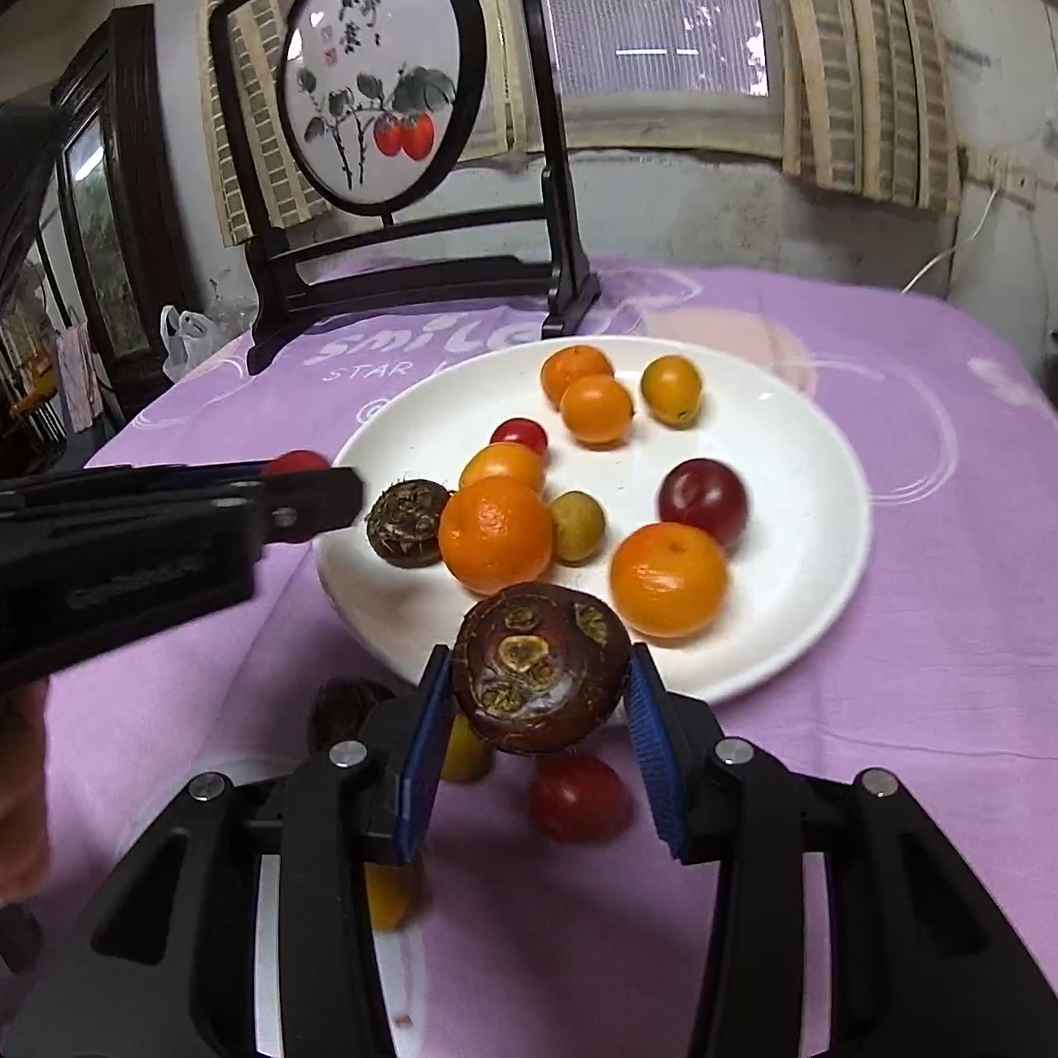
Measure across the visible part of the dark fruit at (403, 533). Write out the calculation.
Physical span ≈ 4.0 cm
Edge pixels: (399, 567), (411, 480)
Span in pixels = sqrt((411 - 399)^2 + (567 - 480)^2) = 88 px
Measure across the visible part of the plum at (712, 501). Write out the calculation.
Physical span ≈ 3.7 cm
Edge pixels: (664, 478), (748, 519)
Span in pixels = sqrt((748 - 664)^2 + (519 - 478)^2) = 93 px
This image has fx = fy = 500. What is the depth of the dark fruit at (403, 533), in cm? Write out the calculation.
Distance from the camera = focal length * physical span / span in pixels = 500 * 4.0 / 88 = 22.7 cm
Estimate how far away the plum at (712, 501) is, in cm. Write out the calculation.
Distance from the camera = focal length * physical span / span in pixels = 500 * 3.7 / 93 = 19.9 cm
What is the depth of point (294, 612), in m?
0.214
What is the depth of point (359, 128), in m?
0.323
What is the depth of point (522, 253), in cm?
97.0
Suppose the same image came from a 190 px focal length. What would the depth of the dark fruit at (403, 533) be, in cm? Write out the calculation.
Distance from the camera = focal length * physical span / span in pixels = 190 * 4.0 / 88 = 8.6 cm
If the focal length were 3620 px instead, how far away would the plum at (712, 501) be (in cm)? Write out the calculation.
Distance from the camera = focal length * physical span / span in pixels = 3620 * 3.7 / 93 = 144.0 cm
